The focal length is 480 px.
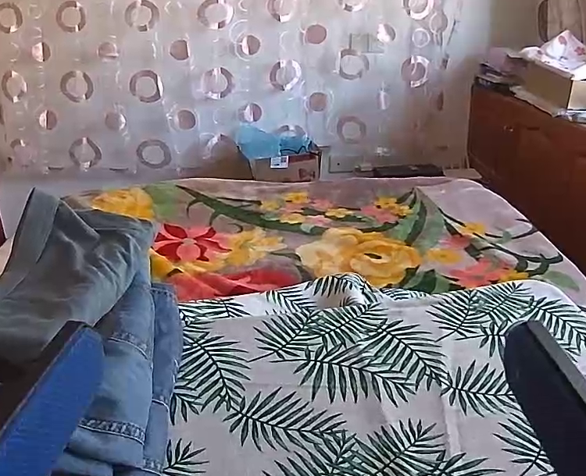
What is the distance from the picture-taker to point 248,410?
1.325 feet

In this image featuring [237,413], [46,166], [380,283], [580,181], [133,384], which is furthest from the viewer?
[46,166]

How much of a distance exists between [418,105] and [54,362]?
2.182 metres

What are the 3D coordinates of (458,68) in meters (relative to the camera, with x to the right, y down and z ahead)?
(0.767, -0.777, 2.048)

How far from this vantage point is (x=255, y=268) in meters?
1.104

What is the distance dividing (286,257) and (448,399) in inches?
29.98

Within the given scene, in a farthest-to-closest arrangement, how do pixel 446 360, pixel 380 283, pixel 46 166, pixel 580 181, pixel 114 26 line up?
pixel 46 166
pixel 114 26
pixel 580 181
pixel 380 283
pixel 446 360

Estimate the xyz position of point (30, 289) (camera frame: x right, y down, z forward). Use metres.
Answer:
(-0.211, 0.045, 0.347)

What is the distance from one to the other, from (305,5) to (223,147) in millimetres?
706

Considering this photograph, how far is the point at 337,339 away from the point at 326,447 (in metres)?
0.143

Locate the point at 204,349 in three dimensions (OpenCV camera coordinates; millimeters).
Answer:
(-89, 114, 476)

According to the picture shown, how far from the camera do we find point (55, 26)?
1.708m

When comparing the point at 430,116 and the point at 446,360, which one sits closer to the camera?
the point at 446,360

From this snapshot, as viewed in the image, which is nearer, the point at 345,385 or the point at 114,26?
the point at 345,385

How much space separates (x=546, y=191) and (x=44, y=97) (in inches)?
83.12

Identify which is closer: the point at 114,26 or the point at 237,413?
the point at 237,413

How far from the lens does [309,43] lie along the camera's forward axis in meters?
1.934

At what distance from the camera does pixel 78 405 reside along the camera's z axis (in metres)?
0.100

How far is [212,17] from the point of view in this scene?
5.967ft

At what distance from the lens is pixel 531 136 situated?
5.717 feet

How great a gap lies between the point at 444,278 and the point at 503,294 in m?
0.513

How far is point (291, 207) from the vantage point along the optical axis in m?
1.386

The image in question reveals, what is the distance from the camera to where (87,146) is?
1966mm
